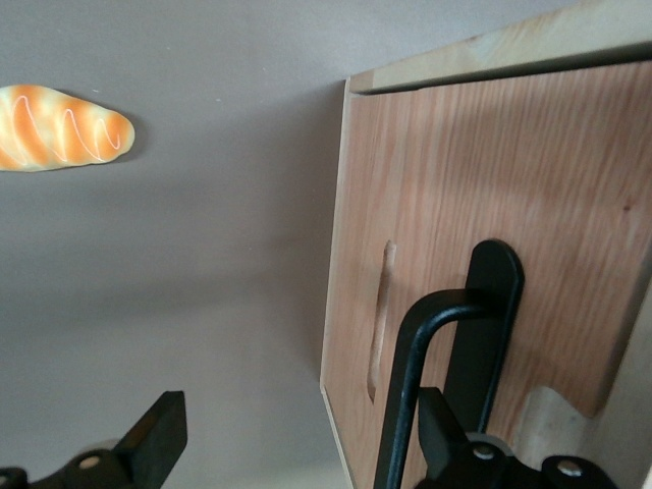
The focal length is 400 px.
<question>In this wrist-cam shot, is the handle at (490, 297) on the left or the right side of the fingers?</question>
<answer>It's right for the handle at (490, 297).</answer>
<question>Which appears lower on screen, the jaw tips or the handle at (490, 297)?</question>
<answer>The jaw tips are lower in the photo.</answer>
